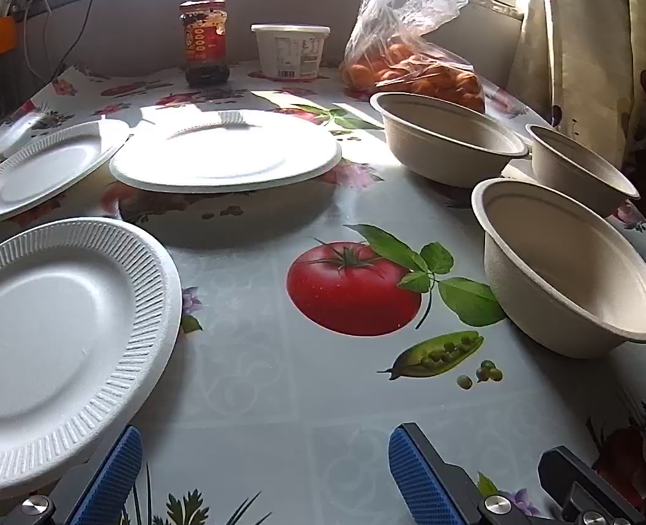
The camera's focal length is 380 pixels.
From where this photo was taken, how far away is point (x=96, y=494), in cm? about 6.3 cm
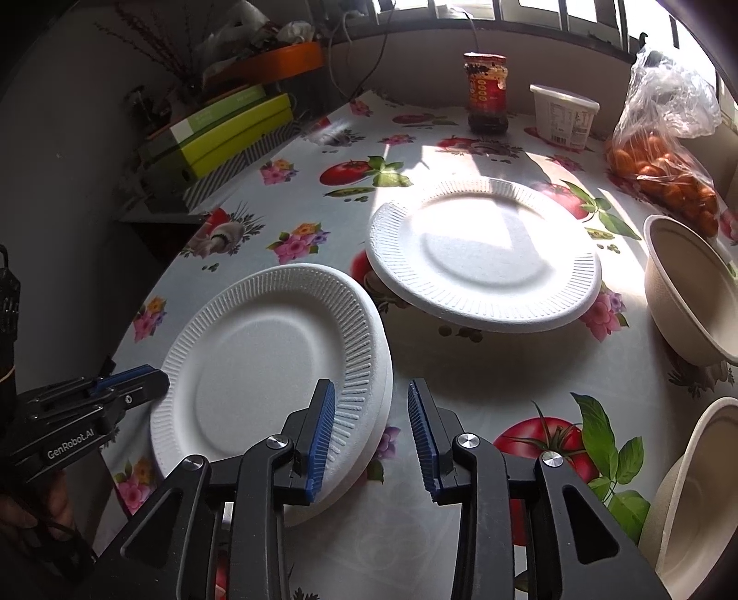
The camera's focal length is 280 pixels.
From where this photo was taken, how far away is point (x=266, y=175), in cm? about 33.9 cm
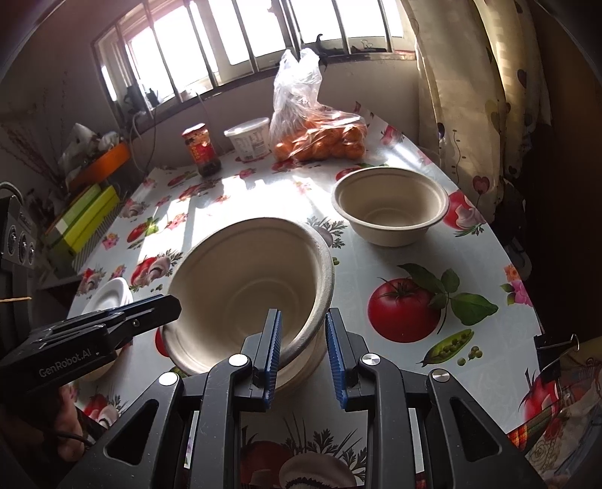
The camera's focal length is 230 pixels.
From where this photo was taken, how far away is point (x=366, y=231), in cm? about 21.8 cm
